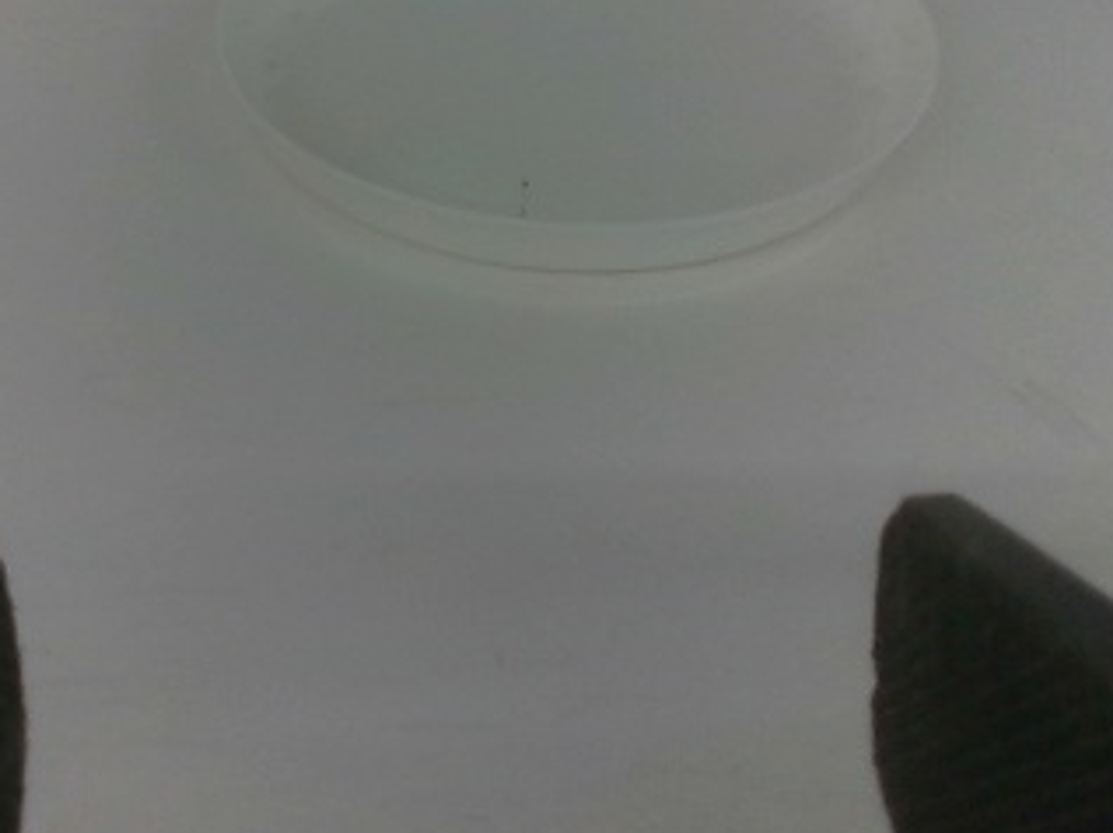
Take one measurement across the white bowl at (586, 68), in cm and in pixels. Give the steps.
True size ≈ 17.8 cm
Opposite edges: (225, 68), (936, 68)
Apparent size = 936 - 225 = 711 px
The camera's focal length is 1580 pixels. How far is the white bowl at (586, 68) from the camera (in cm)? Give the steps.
Distance from the camera = focal length · true size / apparent size = 1580 · 17.8 / 711 = 39.6 cm
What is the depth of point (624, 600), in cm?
27.8
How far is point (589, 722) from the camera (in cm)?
25.7
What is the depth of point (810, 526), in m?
0.292
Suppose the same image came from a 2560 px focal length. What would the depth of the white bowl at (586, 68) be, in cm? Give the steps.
Distance from the camera = focal length · true size / apparent size = 2560 · 17.8 / 711 = 64.1 cm
